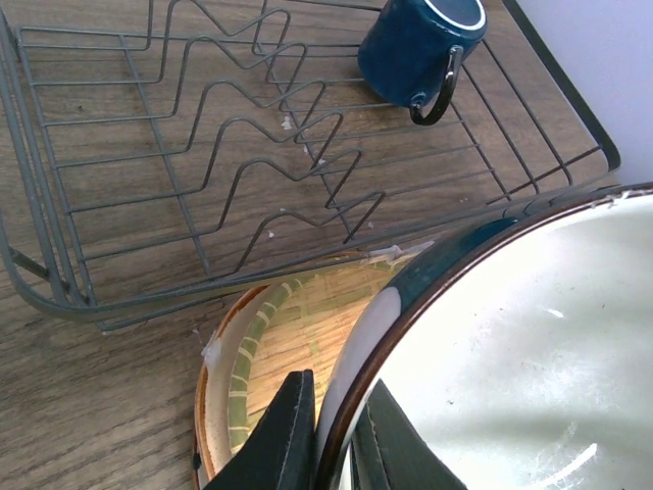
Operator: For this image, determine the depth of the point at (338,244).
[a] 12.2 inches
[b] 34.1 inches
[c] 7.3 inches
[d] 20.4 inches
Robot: [a]
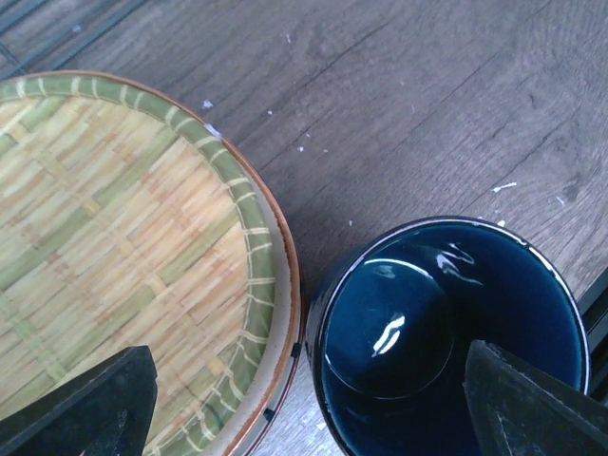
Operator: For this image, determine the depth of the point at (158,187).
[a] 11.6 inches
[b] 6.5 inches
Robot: [b]
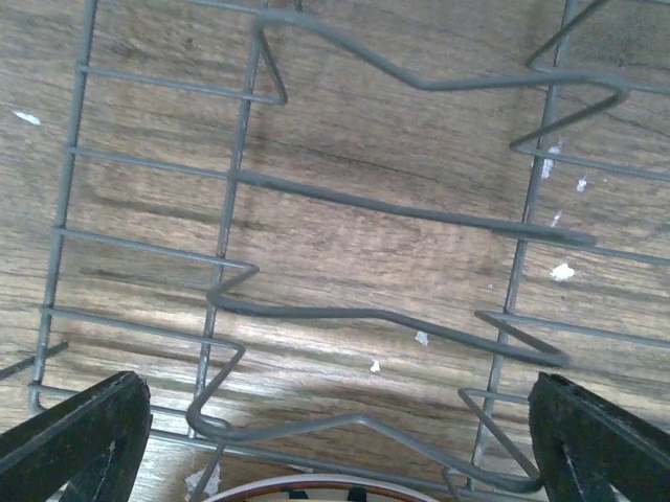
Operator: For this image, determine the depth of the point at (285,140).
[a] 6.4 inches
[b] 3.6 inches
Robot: [a]
